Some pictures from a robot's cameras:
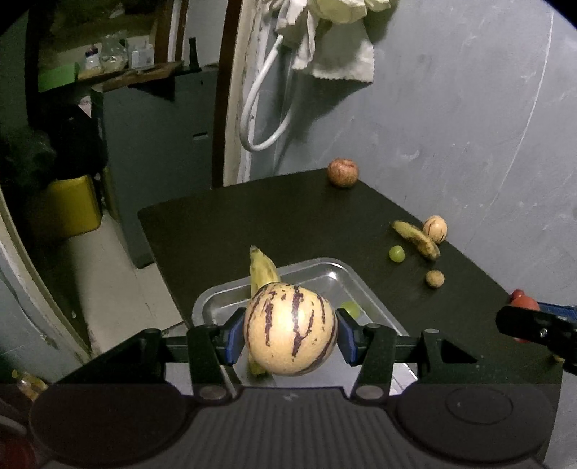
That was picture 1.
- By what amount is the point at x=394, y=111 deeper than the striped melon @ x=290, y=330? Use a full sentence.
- The depth gap between the striped melon @ x=290, y=330 and the farther point at x=394, y=111 is 360 millimeters.
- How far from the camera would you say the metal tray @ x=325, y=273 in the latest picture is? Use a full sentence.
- Along the camera's viewing axis, the metal tray @ x=325, y=273 in the latest picture is 353 millimeters out.
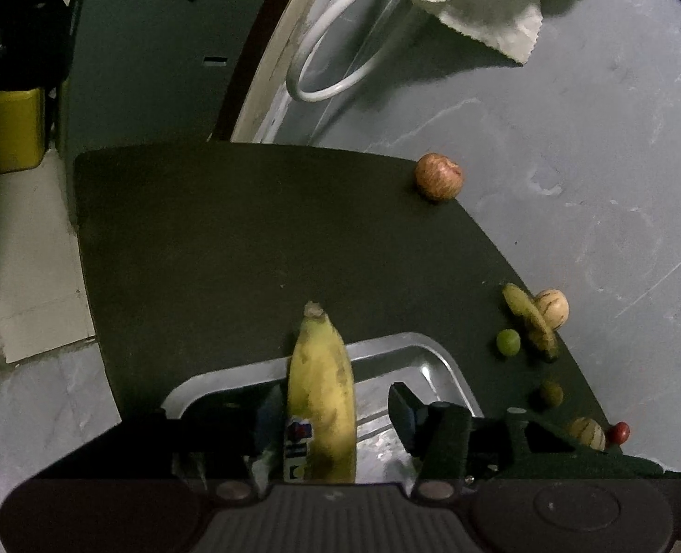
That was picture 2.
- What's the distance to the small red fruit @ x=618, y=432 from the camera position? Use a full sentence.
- The z-distance from the camera to the small red fruit @ x=618, y=432 is 324 millimeters.
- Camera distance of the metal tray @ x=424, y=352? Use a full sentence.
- The camera sees the metal tray @ x=424, y=352 at a depth of 238 millimeters.
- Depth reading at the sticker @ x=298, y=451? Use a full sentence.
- Looking through the camera, the sticker @ x=298, y=451 is about 140 millimeters away.
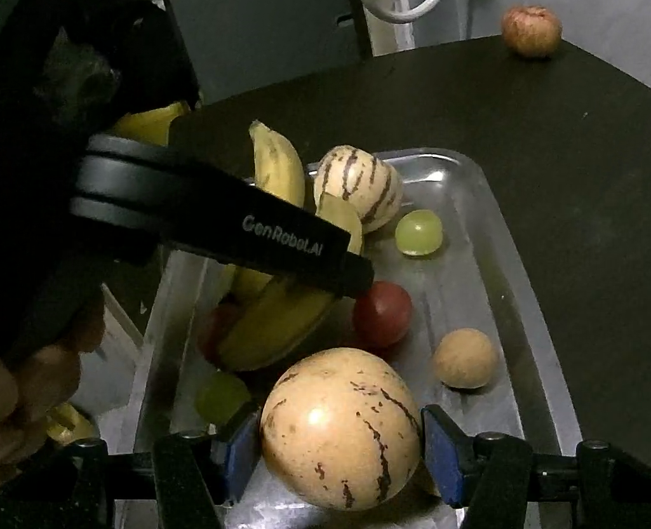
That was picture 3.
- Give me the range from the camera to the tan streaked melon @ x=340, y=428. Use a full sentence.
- Seen from the camera, the tan streaked melon @ x=340, y=428 lies at a depth of 117 millimeters.
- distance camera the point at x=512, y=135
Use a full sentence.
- Looking through the camera, the point at x=512, y=135 is about 351 millimeters away.
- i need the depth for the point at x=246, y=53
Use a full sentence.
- Measured from the camera, the point at x=246, y=53 is 1083 millimeters away.
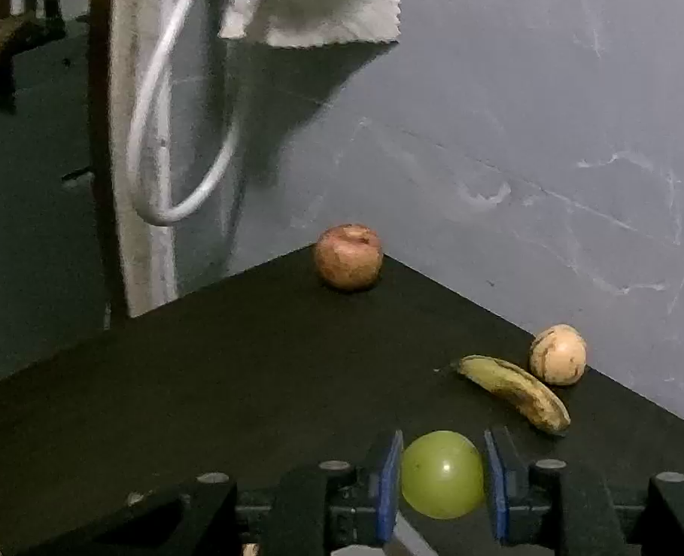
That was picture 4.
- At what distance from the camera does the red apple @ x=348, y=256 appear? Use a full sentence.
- Relative to the camera, the red apple @ x=348, y=256 sits at a depth of 527 millimeters.
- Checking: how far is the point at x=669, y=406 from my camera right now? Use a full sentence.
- The depth of the point at x=669, y=406 is 442 millimeters.
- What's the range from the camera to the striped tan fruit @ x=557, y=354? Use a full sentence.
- The distance between the lens and the striped tan fruit @ x=557, y=354 is 439 millimeters.
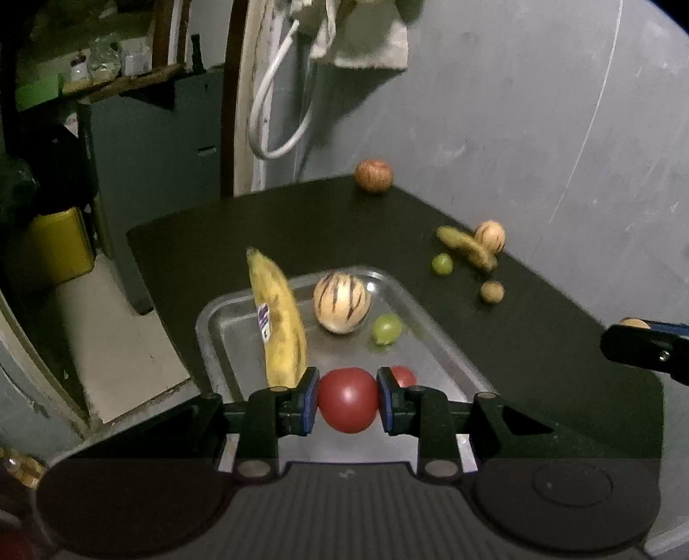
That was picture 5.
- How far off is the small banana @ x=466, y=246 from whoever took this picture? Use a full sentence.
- The small banana @ x=466, y=246 appears at a camera distance of 424 millimeters.
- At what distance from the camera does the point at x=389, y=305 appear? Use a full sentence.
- Along the camera's viewing axis, the point at x=389, y=305 is 331 millimeters out.
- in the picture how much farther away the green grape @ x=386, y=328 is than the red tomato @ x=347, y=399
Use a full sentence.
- Along the optical axis, the green grape @ x=386, y=328 is offset behind the red tomato @ x=347, y=399 by 148 millimeters.
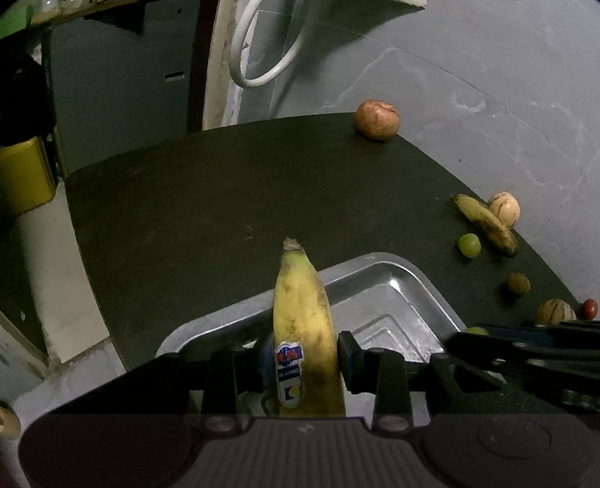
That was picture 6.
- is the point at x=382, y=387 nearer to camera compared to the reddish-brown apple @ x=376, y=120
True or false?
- True.
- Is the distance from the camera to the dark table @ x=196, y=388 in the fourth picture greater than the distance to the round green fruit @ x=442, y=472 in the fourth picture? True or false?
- True.
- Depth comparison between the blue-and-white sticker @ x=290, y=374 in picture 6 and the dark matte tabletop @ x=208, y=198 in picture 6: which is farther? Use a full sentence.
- Out of the blue-and-white sticker @ x=290, y=374 in picture 6 and the dark matte tabletop @ x=208, y=198 in picture 6, the one further from the camera is the dark matte tabletop.
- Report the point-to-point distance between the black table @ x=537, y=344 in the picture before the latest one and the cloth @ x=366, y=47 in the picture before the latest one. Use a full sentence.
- The segment joining the black table @ x=537, y=344 in the picture before the latest one and the cloth @ x=366, y=47 in the picture before the latest one has a length of 561 millimeters.
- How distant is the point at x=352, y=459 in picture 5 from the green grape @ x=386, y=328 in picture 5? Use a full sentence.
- The distance from the green grape @ x=386, y=328 in picture 5 to the point at x=352, y=459 in picture 5 is 119 millimeters.
